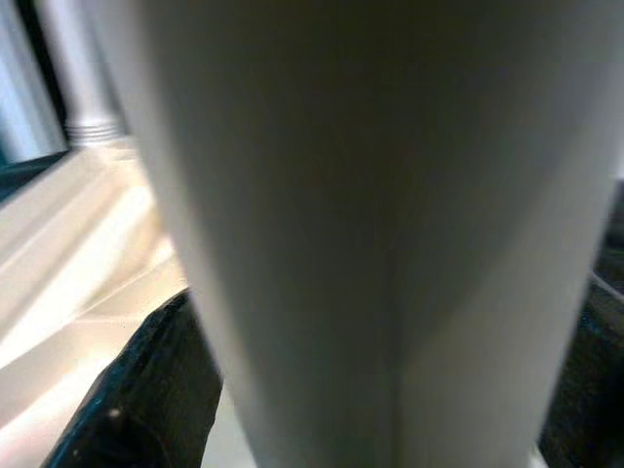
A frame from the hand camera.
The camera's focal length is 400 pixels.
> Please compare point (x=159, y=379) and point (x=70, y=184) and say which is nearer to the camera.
point (x=159, y=379)
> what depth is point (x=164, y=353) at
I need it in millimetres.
64
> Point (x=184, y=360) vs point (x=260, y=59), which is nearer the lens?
point (x=260, y=59)
